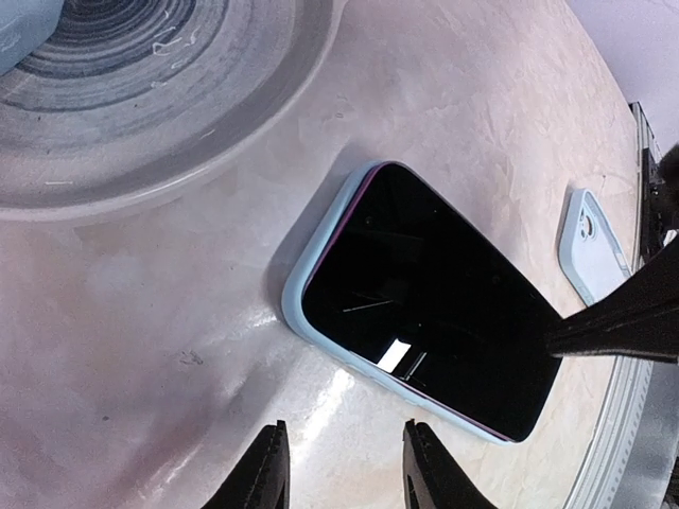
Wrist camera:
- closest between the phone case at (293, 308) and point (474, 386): The phone case at (293, 308).
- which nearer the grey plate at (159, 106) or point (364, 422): The grey plate at (159, 106).
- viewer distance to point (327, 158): 14.3 centimetres.
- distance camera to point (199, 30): 11.2 centimetres.
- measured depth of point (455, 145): 18.2 centimetres.
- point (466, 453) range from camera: 16.4 centimetres.
